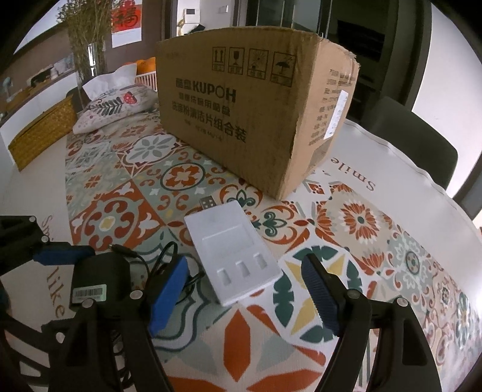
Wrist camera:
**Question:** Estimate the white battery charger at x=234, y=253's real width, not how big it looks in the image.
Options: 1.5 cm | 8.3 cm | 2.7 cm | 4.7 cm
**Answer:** 4.7 cm

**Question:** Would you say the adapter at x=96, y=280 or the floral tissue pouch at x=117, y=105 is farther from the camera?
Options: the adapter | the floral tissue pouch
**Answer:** the floral tissue pouch

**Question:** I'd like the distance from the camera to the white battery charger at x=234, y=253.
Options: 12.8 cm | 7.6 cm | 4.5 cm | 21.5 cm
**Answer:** 12.8 cm

